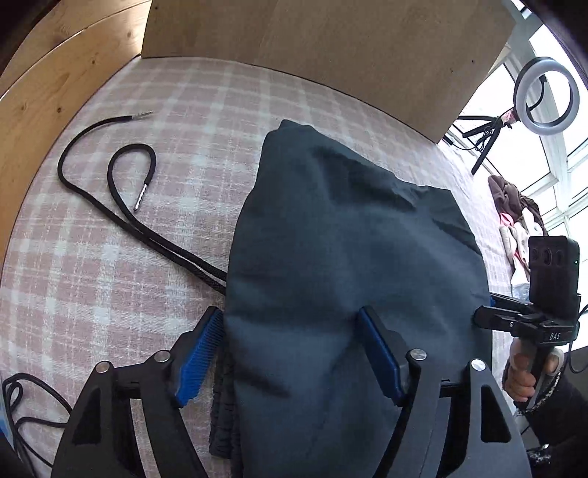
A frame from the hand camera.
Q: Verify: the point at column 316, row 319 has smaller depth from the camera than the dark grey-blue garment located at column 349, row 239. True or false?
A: true
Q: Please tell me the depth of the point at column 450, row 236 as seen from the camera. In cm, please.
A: approx. 18.0 cm
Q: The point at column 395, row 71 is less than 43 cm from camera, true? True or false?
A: true
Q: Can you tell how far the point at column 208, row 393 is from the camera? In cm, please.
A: approx. 9.4 cm
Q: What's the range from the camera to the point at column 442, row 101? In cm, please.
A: approx. 27.5 cm
